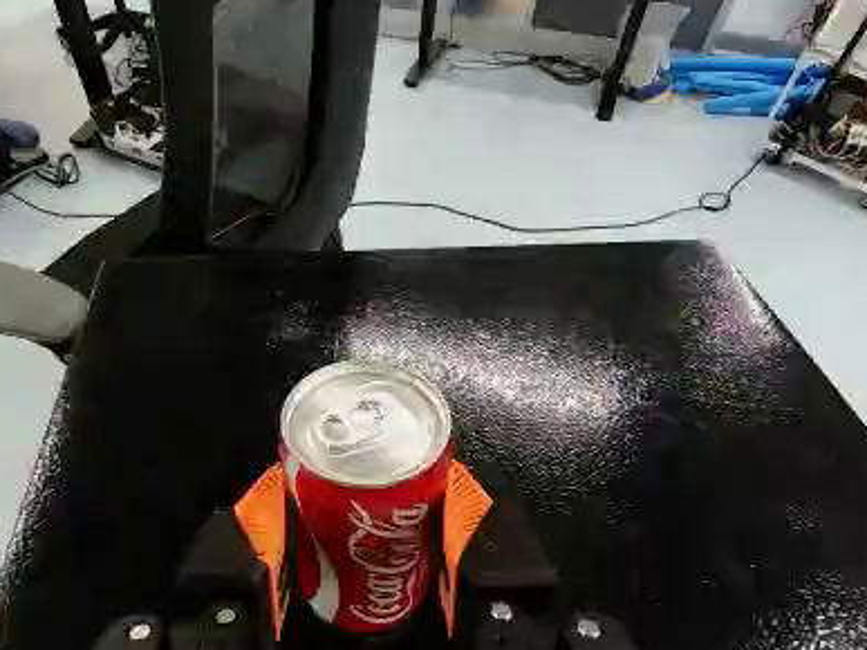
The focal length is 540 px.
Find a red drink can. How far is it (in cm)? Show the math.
Pixel: (366, 429)
Endpoints: (292, 497), (442, 497)
Size in the image = 442 - 292 = 150 px
True size: about 4.9 cm
Depth = focal length * true size / size in the image = 540 * 4.9 / 150 = 17.6 cm
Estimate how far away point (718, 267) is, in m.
0.401
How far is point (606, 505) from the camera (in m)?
0.278
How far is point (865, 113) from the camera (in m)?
1.879
